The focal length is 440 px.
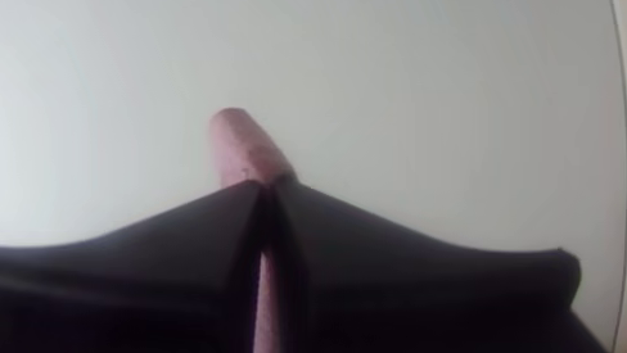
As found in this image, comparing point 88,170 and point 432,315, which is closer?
point 432,315

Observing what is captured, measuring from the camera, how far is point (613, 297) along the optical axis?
2.391 ft

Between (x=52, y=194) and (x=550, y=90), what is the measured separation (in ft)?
2.663

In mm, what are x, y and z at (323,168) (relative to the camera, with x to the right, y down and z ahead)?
(14, -11, 628)

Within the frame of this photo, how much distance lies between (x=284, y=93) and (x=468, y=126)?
276mm

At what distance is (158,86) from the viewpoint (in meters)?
0.597

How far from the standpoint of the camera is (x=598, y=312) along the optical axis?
0.732 m

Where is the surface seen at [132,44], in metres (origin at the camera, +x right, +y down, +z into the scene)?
(-0.263, -0.186, 0.583)

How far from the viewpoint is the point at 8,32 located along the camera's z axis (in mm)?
572

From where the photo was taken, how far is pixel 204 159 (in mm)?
618

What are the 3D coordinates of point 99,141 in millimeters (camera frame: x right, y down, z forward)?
(-320, -41, 610)

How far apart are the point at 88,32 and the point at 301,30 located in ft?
1.066

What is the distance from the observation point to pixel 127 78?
23.35 inches

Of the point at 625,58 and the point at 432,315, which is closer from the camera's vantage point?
the point at 432,315

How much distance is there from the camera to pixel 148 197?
0.626 m

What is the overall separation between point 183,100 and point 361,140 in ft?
0.852

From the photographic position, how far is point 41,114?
600mm

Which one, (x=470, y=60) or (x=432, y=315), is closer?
(x=432, y=315)

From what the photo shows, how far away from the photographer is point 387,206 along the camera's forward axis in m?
0.645

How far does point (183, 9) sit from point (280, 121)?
0.214m

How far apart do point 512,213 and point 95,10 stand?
2.372ft
